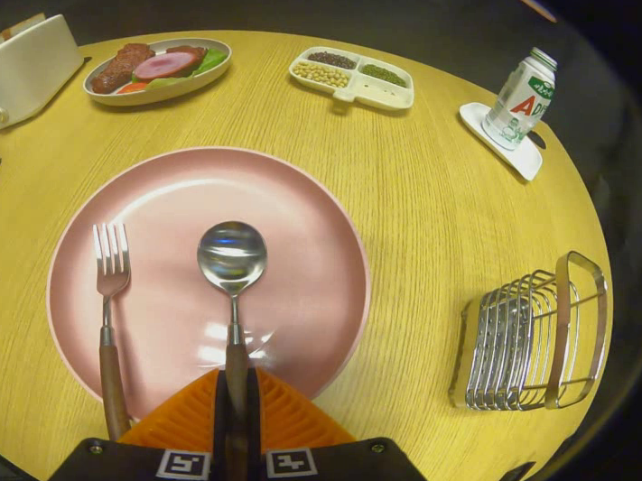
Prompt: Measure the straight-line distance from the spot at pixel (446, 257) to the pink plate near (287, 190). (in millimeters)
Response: 140

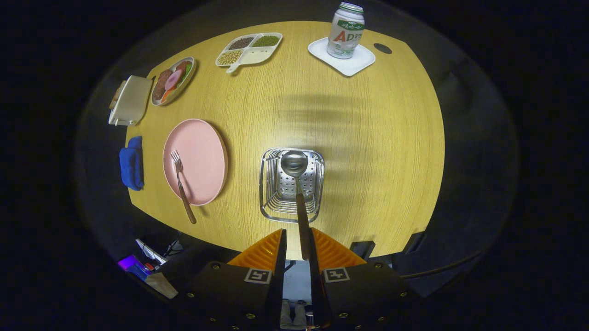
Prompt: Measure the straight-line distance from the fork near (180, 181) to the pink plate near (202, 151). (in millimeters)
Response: 103

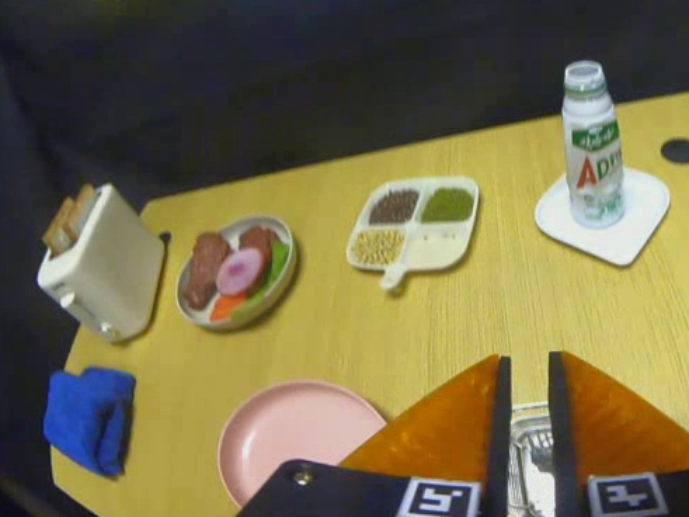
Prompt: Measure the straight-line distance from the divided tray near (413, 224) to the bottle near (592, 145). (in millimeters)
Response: 257

